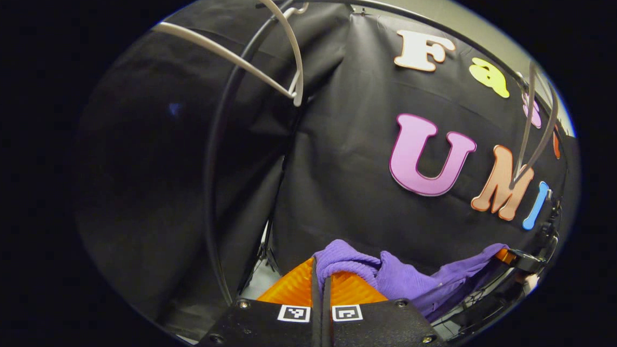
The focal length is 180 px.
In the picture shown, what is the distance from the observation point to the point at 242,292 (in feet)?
2.428

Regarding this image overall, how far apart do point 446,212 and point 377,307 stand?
604 mm

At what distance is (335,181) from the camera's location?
58.9 centimetres

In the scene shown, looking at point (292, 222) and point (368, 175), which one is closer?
point (368, 175)

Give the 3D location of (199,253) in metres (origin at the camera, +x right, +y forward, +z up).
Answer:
(-0.310, 0.359, -0.242)

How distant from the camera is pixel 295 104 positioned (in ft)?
1.004

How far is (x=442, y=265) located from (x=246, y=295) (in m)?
1.038

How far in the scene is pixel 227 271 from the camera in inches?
19.43

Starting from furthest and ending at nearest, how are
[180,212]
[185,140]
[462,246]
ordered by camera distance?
[462,246] → [180,212] → [185,140]

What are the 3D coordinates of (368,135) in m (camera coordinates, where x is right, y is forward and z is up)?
(0.199, 0.544, 0.148)

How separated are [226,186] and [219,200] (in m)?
0.048

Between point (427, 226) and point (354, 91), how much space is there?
60.6 centimetres

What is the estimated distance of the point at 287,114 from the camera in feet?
1.607

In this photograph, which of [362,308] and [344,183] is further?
[344,183]

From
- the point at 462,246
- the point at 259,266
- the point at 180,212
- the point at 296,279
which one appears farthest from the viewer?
the point at 259,266

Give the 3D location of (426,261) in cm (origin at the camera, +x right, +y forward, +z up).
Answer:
(45.7, 47.4, -38.8)

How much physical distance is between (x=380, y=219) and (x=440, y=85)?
608 millimetres

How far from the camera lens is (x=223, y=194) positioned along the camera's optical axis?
406 millimetres

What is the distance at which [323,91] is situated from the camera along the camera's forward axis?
0.545 m

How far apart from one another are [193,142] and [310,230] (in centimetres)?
51.5

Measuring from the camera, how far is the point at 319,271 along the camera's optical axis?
0.107 metres

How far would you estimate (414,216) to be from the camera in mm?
501

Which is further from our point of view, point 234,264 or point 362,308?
point 234,264
